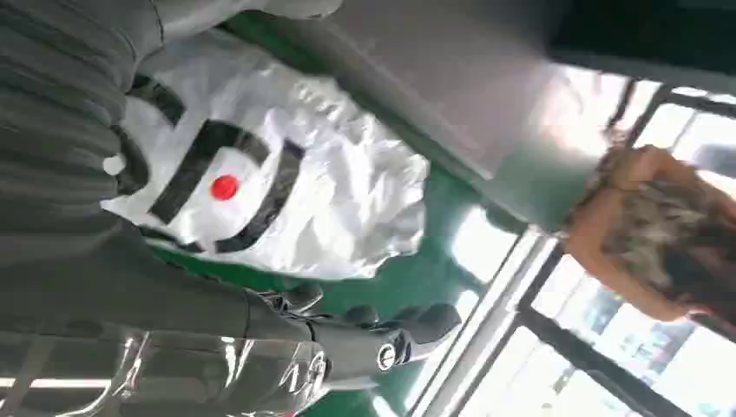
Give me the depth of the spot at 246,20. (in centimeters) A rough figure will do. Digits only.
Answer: 24
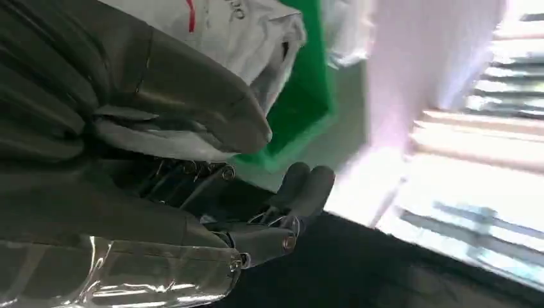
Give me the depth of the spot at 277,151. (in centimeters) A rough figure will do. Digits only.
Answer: 77
